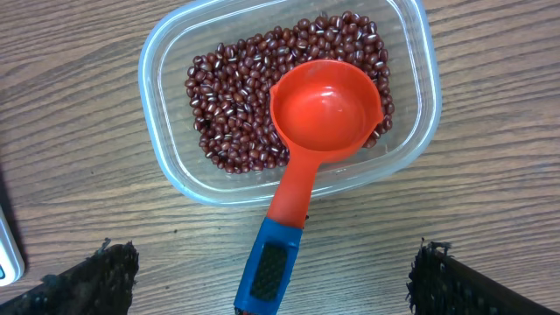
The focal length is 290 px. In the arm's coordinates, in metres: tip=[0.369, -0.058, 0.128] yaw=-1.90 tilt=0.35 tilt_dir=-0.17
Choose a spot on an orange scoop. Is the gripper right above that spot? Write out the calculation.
Orange scoop: at (325, 101)
Going straight down, the gripper lands at: (283, 215)
Gap right in the image ≈ 0.026 m
Gap up in the image ≈ 0.064 m
Image right, in the arm's axes = (cos(yaw), sin(yaw)) = (cos(-1.90), sin(-1.90)) = (-0.323, -0.946)
Image up, in the arm's axes = (-sin(yaw), cos(yaw)) = (0.946, -0.323)
Move = gap right * image right + gap up * image up = 0.026 * (-0.323, -0.946) + 0.064 * (0.946, -0.323) = (0.052, -0.045) m
New position = tip + move = (0.369, -0.058) + (0.052, -0.045) = (0.421, -0.103) m
Length of the move = sqrt(0.052^2 + (-0.045)^2) = 0.069 m
Lined up (within 0.02 m)? 0.069 >= 0.02, so no
